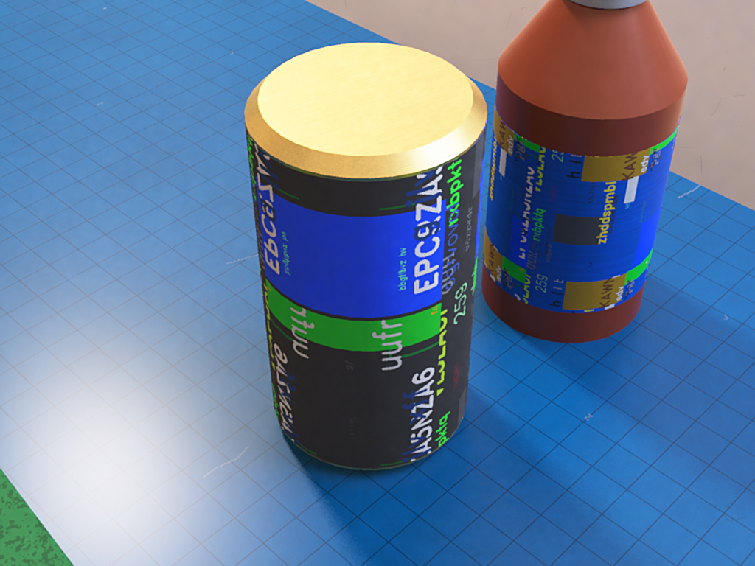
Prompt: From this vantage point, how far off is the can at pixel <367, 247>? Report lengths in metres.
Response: About 0.280 m

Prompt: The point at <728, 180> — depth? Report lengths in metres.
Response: About 0.631 m

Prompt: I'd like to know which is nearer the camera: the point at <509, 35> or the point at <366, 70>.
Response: The point at <366, 70>

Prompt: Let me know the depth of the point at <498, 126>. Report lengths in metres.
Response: About 0.357 m

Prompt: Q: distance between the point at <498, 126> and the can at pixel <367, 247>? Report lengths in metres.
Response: About 0.098 m

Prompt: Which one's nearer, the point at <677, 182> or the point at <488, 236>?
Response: The point at <488, 236>

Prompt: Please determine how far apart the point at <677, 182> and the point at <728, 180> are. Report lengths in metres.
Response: About 0.185 m

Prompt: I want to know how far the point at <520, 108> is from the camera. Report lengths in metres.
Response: About 0.339 m

